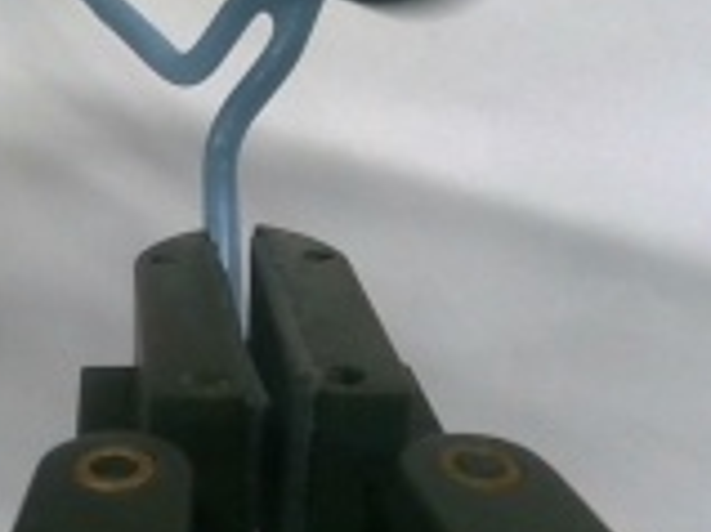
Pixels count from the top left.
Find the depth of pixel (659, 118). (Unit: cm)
17.6cm
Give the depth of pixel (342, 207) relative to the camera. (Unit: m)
0.180m
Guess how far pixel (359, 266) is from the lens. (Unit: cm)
17.4cm
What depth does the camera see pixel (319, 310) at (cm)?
9.3cm
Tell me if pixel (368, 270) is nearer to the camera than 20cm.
yes
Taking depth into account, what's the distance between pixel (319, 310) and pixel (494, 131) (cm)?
9.6cm
